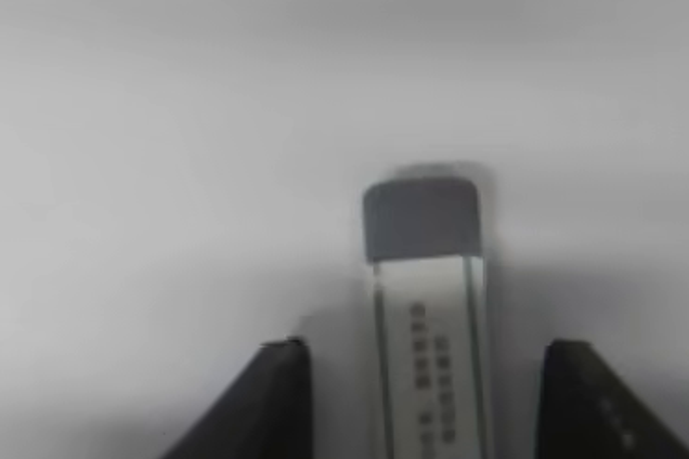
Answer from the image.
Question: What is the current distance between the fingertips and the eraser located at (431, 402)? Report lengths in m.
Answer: 0.002

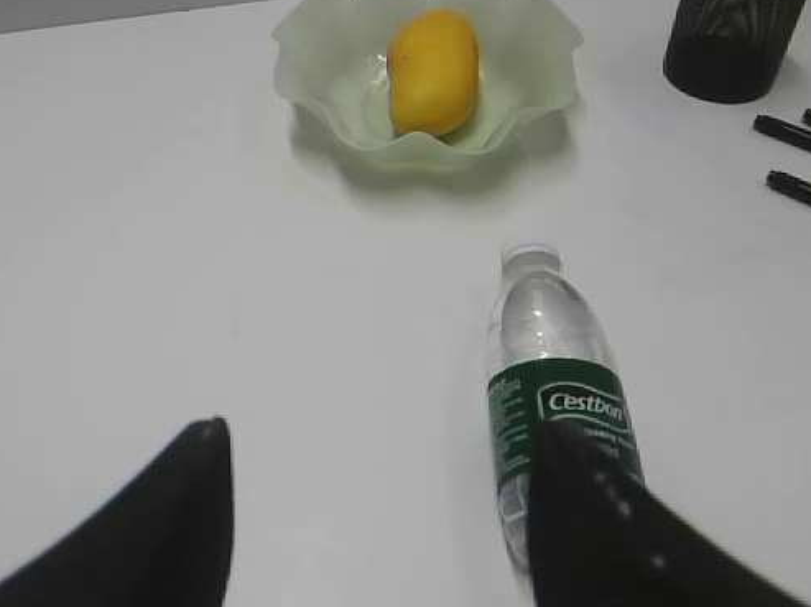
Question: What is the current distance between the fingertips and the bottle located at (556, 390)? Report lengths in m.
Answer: 0.249

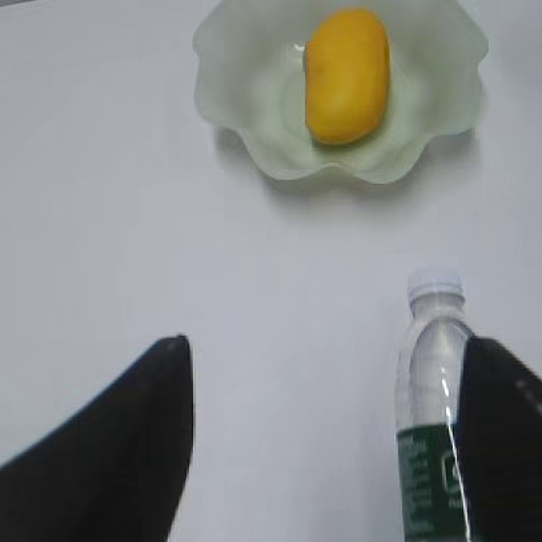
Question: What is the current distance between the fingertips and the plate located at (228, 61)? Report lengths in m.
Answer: 0.403

